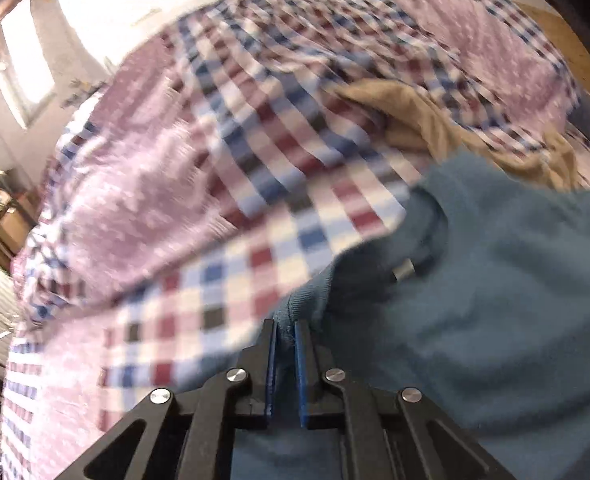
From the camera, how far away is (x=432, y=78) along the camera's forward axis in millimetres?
296

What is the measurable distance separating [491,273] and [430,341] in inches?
1.88

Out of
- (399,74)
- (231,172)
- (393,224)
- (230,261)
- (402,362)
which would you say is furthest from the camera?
(399,74)

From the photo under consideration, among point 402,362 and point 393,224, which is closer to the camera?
point 402,362

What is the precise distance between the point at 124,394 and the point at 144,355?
0.046 meters

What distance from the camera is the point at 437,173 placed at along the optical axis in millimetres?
151

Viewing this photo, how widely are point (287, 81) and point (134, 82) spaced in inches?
13.34

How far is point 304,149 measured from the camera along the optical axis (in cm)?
27.0

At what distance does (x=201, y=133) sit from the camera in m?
0.277

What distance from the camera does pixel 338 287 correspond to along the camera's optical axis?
12.7 centimetres

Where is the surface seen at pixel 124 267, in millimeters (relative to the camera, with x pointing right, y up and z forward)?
(-201, -29, 242)

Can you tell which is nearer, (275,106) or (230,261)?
(230,261)

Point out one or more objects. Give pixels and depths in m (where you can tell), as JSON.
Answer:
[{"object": "checked bedspread", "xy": [215, 209], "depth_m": 0.260}, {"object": "blue sweatshirt", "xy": [508, 306]}]

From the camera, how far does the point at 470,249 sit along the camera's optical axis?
114 millimetres

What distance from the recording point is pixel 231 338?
0.171m

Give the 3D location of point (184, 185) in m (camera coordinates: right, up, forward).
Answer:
(-0.126, 0.065, 0.262)

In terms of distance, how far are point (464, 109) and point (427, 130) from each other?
179mm

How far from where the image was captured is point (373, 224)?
0.672ft
